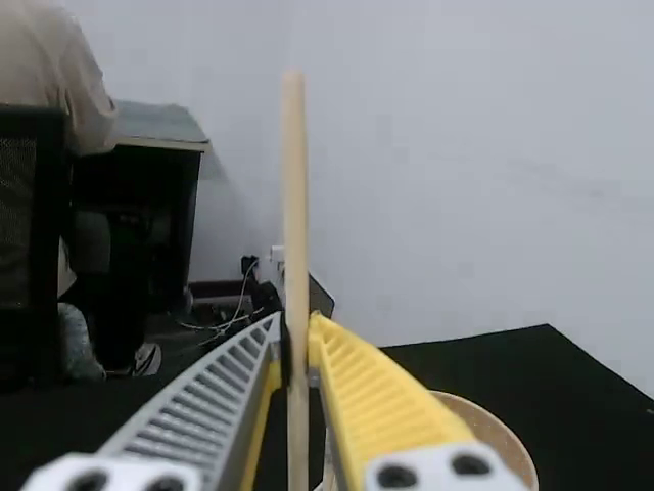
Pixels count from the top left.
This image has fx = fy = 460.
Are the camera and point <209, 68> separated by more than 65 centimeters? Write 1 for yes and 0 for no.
1

